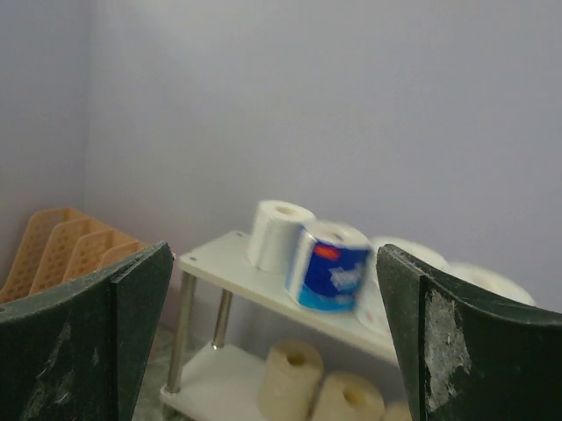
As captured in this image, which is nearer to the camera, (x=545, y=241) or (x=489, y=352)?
(x=489, y=352)

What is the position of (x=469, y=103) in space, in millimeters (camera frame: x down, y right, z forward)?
(-180, 311, 587)

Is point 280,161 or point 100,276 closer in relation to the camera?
point 100,276

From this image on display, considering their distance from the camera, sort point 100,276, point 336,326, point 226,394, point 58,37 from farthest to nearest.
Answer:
point 58,37
point 226,394
point 336,326
point 100,276

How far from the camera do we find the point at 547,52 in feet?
1.757

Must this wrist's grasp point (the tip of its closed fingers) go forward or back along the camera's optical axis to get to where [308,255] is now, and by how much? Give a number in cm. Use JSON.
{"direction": "forward", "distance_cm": 33.7}

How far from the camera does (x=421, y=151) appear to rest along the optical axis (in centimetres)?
63.0

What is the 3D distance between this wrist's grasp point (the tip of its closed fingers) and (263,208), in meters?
0.454

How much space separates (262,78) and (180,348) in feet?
1.791

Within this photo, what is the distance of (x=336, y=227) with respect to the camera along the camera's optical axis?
0.545 meters

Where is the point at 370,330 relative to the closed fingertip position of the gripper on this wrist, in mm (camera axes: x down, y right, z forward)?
(158, 121, 343)

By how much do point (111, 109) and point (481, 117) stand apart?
82.2cm

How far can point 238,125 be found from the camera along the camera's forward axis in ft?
2.447

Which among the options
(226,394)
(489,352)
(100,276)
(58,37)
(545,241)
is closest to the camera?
(489,352)

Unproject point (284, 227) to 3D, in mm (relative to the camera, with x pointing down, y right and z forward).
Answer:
(32, -4, 573)

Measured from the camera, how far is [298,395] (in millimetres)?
620

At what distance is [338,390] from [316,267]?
27.7cm

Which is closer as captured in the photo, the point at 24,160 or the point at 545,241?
the point at 545,241

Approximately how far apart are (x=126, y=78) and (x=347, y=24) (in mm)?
531

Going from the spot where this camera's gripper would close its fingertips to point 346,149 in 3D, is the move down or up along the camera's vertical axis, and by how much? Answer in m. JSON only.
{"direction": "up", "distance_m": 0.132}

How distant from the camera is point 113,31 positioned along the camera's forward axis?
80.7cm

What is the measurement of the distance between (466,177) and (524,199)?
10.0 cm

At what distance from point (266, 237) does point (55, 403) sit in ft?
1.664

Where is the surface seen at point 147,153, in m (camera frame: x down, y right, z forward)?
(-0.135, -0.344, 0.843)

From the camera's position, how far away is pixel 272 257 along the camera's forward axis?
0.589 metres

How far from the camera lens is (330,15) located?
0.638 m

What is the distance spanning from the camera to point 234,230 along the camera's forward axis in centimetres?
79.6
